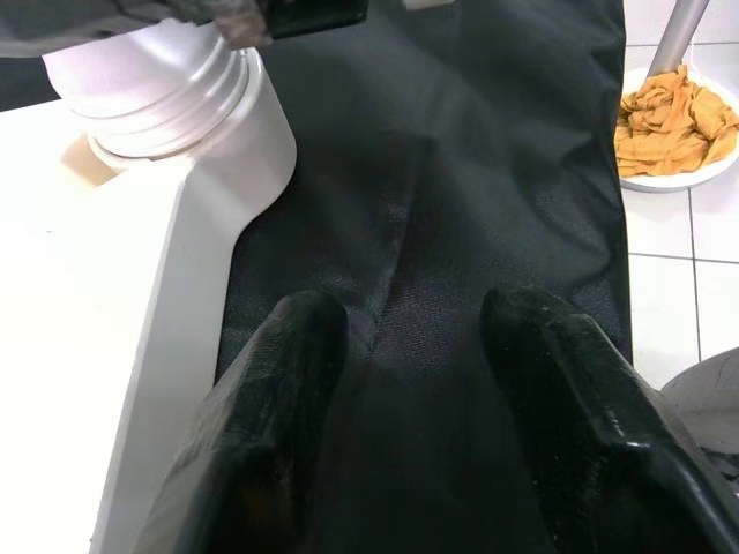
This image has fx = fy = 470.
1. Please compute the straight-line distance between the spot at <435, 513> and the round corner socket located at <260, 150>.
9.8 cm
2. Please report the distance between the lens and the spot at <106, 233>.
11.1 cm
3. Of the two, the round corner socket located at <260, 150> and the spot at <435, 513>, which one is farther back?
The round corner socket located at <260, 150>
